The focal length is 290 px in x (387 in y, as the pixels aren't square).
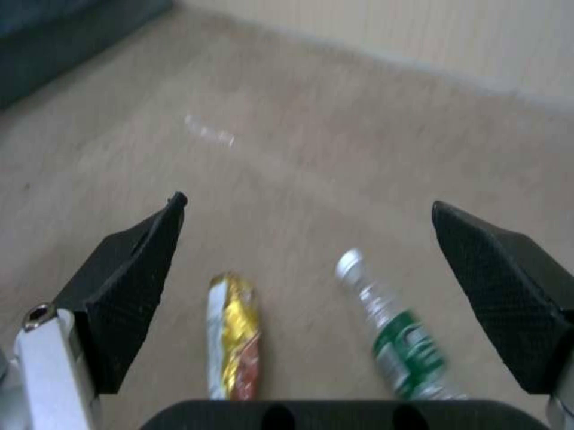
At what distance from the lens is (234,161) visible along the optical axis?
508 mm

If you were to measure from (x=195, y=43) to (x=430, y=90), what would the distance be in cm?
57.0

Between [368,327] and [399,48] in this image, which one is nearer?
[368,327]

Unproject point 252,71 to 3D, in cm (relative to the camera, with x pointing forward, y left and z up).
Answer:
(67.0, 8.3, 24.7)

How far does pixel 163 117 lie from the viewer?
59.0 cm

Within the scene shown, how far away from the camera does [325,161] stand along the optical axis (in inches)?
19.66

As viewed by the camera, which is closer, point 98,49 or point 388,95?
point 388,95

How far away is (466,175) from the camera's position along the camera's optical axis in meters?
0.47

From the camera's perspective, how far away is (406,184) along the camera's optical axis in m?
0.47

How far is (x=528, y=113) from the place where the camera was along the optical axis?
549mm

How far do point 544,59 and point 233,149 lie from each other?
679 mm

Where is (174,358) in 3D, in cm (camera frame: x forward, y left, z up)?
(33.5, 13.0, -12.1)

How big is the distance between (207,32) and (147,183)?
17.48 inches

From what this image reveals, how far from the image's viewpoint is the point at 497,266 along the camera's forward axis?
3.40 inches

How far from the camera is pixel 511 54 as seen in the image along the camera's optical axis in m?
0.65

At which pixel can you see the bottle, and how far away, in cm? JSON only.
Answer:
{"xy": [397, 334], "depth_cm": 29.5}

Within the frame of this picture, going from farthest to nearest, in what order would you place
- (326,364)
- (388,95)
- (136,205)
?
(388,95) > (136,205) > (326,364)

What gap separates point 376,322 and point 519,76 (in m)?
0.56
